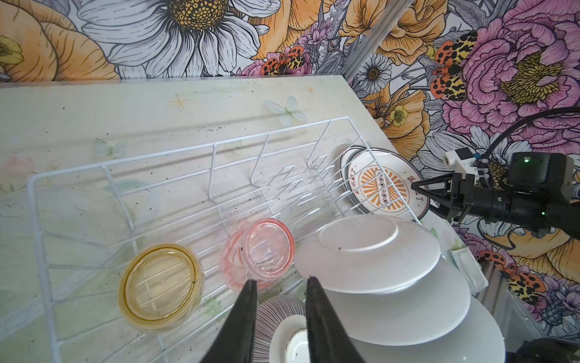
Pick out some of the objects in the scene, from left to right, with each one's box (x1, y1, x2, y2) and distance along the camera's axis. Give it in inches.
1. white dish rack: [27, 116, 376, 363], 10.3 in
2. pink glass cup: [220, 218, 295, 291], 8.7 in
3. white plate: [339, 145, 368, 214], 20.3 in
4. white plate: [345, 148, 430, 220], 20.0 in

